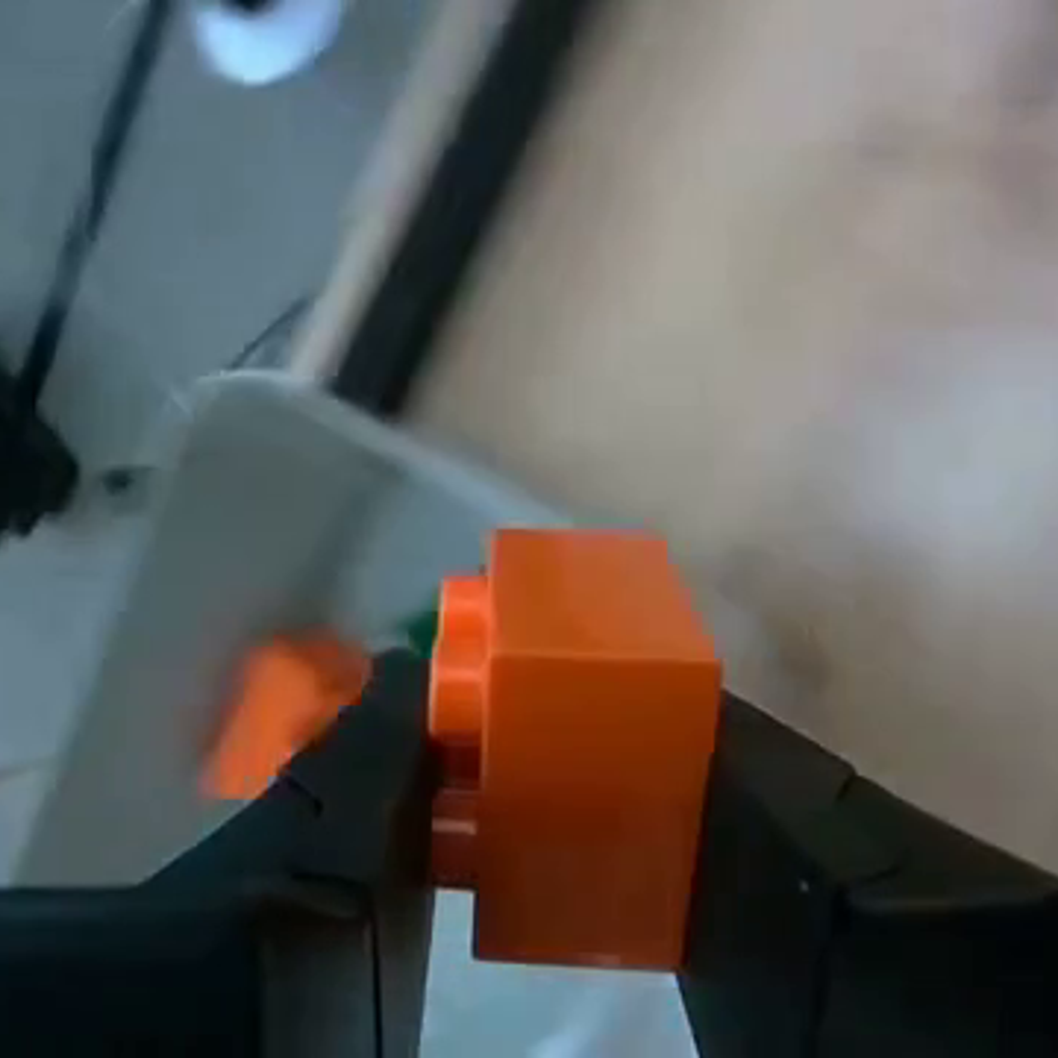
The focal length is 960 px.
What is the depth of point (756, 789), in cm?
7.1
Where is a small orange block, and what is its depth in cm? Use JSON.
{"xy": [580, 662], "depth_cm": 7.7}
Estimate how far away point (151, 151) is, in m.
1.582
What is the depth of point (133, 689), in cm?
23.4
